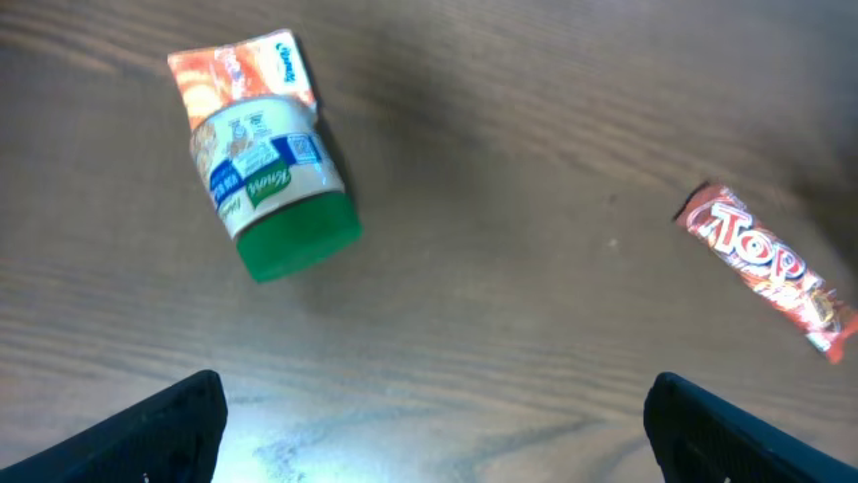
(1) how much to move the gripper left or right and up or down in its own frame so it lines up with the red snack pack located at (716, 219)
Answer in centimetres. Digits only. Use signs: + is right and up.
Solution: [22.2, -6.1]
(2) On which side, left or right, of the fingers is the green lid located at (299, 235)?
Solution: left
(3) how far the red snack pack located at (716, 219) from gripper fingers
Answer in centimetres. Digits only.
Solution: 33.4
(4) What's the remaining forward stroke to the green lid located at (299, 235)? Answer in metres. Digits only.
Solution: 0.126
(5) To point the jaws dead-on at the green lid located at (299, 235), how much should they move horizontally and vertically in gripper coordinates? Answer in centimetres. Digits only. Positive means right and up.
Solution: [-6.6, -2.1]
